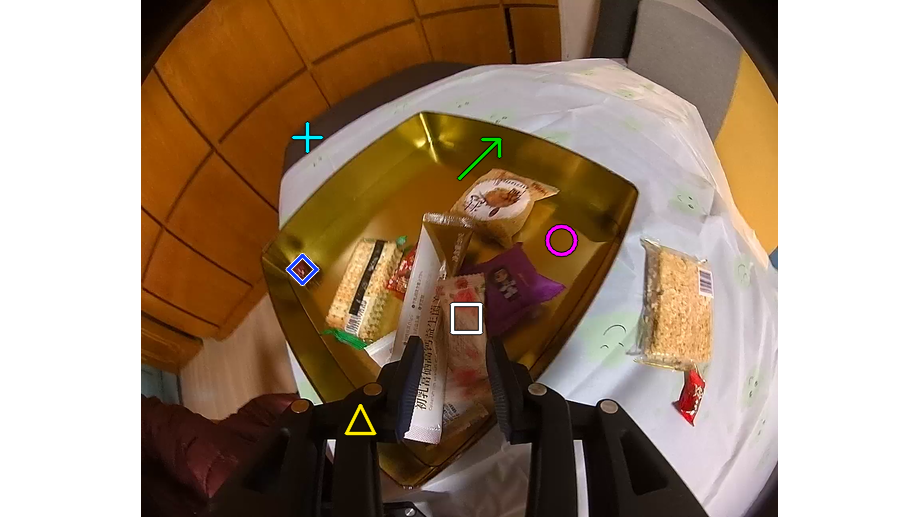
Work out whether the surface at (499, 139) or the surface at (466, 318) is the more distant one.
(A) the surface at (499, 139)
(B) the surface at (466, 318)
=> A
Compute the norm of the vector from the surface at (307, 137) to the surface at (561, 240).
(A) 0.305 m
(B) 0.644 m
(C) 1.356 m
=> B
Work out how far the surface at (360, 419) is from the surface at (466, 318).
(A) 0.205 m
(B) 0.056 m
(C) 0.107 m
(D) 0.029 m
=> C
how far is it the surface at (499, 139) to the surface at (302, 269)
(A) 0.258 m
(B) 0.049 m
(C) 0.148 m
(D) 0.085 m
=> A
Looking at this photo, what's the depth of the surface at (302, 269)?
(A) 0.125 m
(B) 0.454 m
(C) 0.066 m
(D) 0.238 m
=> D
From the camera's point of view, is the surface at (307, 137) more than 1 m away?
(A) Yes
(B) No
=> B
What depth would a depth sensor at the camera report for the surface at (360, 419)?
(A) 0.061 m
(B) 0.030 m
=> A
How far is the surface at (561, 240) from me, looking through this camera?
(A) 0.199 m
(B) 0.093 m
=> A
